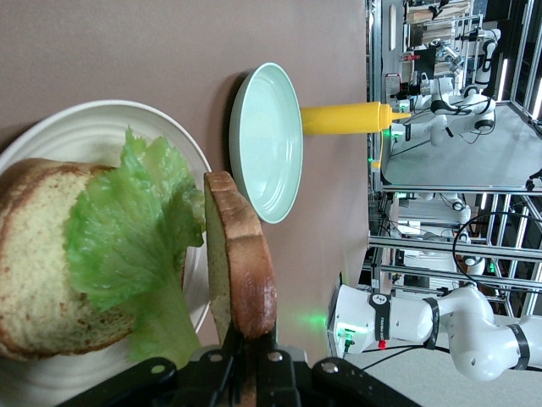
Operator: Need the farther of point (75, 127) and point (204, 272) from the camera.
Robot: point (204, 272)
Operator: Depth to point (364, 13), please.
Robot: 1.177 meters
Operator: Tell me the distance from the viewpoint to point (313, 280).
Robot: 0.718 meters
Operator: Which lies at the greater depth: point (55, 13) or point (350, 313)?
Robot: point (350, 313)
